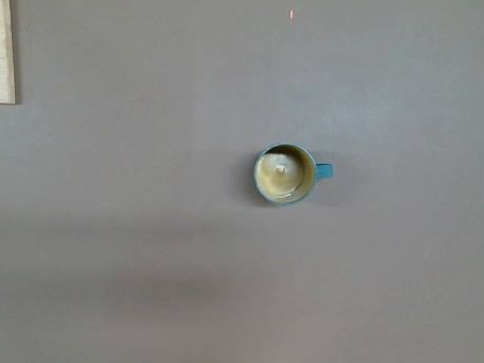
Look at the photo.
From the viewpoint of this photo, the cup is 0.632 meters away.
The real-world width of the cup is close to 0.092 meters.
